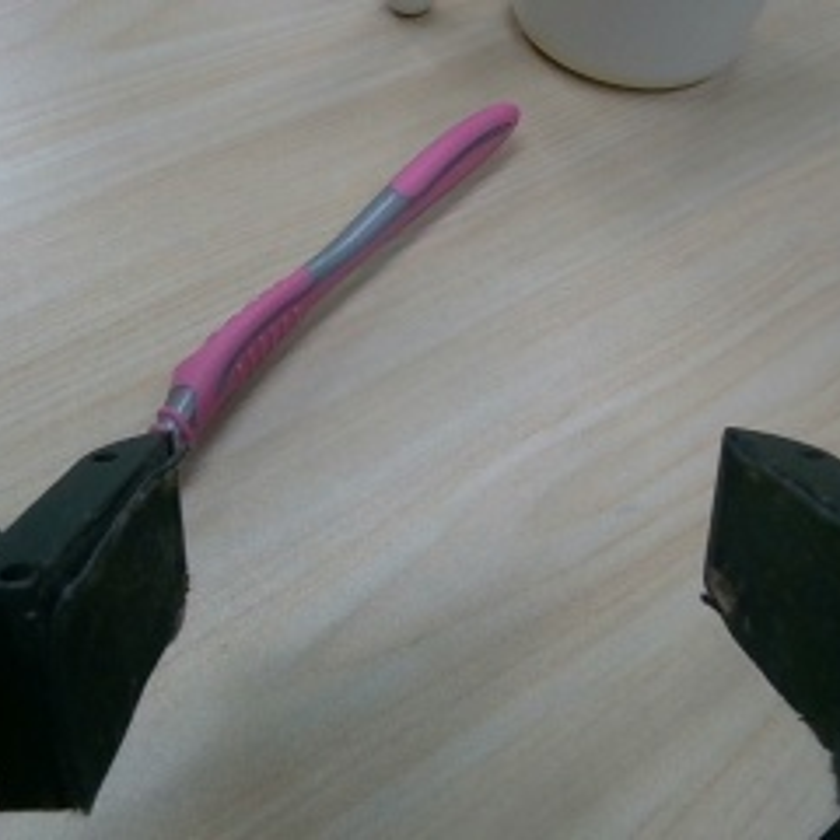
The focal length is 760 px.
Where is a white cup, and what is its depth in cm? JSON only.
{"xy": [659, 43], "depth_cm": 20.1}
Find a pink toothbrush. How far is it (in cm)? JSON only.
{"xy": [215, 372], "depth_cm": 15.0}
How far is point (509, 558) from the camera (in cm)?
14.1
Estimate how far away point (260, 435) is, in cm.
15.1
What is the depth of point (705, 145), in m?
0.204
